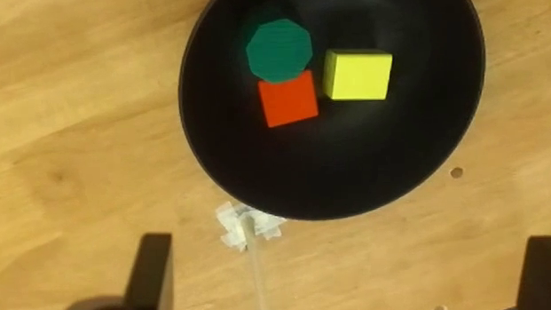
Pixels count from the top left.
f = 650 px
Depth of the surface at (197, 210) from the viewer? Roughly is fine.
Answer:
47 cm
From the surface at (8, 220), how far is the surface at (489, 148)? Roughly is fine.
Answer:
35 cm
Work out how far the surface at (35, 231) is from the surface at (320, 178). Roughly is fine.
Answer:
21 cm
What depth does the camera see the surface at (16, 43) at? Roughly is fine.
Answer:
39 cm
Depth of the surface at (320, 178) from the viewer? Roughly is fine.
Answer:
43 cm
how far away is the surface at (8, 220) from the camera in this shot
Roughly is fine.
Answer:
45 cm
